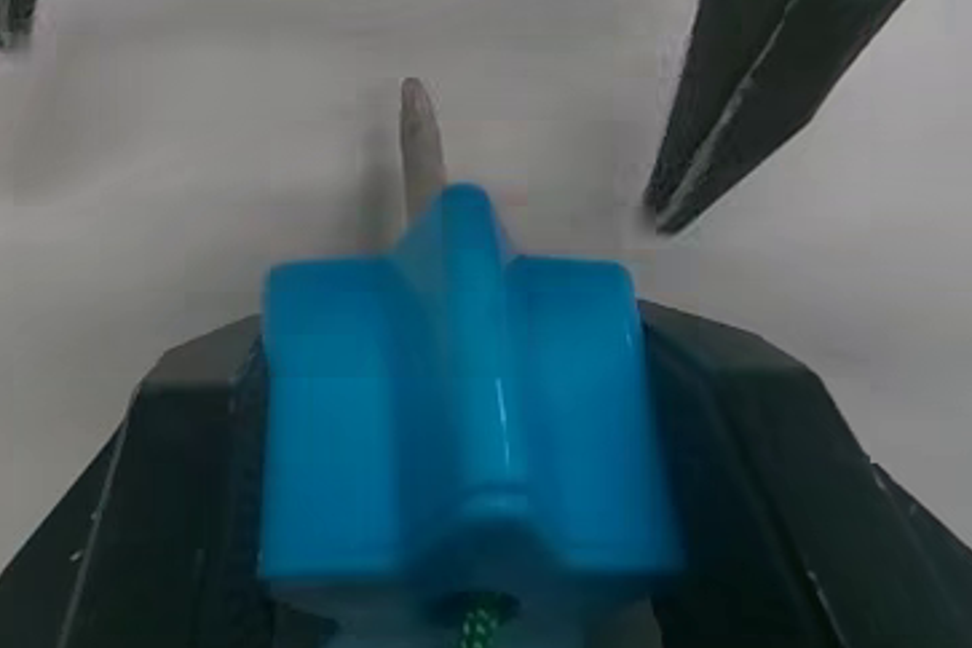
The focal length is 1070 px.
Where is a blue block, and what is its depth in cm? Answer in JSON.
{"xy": [459, 416], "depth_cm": 7.2}
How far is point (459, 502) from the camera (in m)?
0.068
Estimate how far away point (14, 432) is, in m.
0.104
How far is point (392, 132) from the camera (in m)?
0.131
